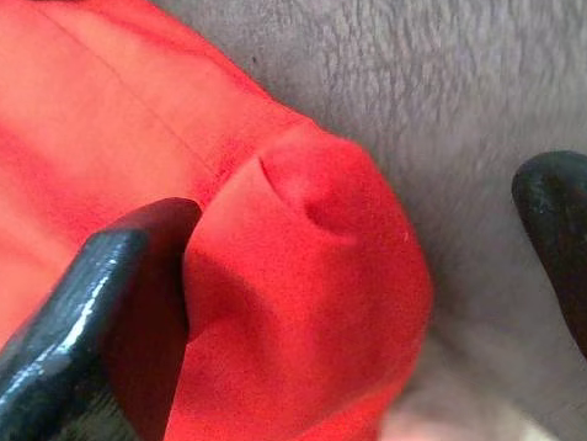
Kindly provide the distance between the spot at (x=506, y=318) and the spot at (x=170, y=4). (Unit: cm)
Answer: 13.0 cm
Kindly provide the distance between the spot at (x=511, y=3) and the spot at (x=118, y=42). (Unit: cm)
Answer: 10.0 cm
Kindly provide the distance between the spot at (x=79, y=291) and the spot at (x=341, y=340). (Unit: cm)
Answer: 4.5 cm
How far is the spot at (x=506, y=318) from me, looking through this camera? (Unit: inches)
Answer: 4.3 in
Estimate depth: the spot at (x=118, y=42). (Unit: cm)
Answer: 13.7 cm
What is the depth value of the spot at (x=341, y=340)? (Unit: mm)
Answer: 89 mm
